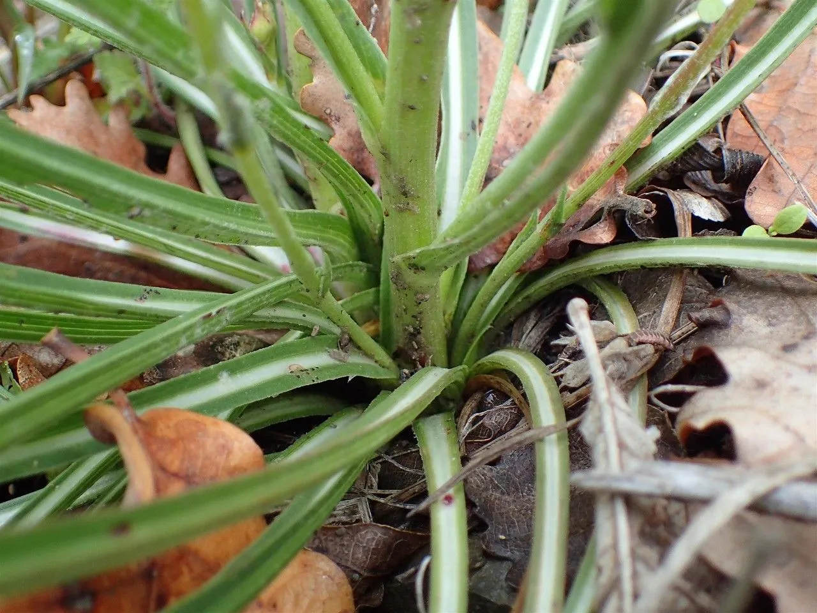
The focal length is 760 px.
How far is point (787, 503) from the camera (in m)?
0.105
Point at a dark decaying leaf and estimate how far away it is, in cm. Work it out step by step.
Pixel: (505, 507)
Edges: (504, 455), (512, 586)
Span in the image = √((512 - 504)² + (586 - 455)²) = 131 px
True span ≈ 2.6 cm
Distance = focal length × true span / span in the image = 760 × 2.6 / 131 = 15.1 cm
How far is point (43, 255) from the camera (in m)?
0.196
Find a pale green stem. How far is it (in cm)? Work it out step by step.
Pixel: (195, 149)
Edges: (177, 98), (213, 195)
Span in the image = √((213 - 177)² + (195 - 98)²) = 103 px
True span ≈ 2.9 cm
Distance = focal length × true span / span in the image = 760 × 2.9 / 103 = 21.4 cm
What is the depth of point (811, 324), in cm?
13.8
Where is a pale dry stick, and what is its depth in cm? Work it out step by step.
Pixel: (493, 455)
Edges: (408, 516), (583, 416)
Span in the image = √((583 - 408)² + (516 - 416)²) = 202 px
True span ≈ 3.5 cm
Distance = focal length × true span / span in the image = 760 × 3.5 / 202 = 13.2 cm
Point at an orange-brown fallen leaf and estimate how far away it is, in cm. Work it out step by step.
Pixel: (508, 135)
Edges: (295, 46), (623, 179)
Span in the image = √((623 - 295)² + (179 - 46)²) = 354 px
True span ≈ 9.0 cm
Distance = focal length × true span / span in the image = 760 × 9.0 / 354 = 19.3 cm
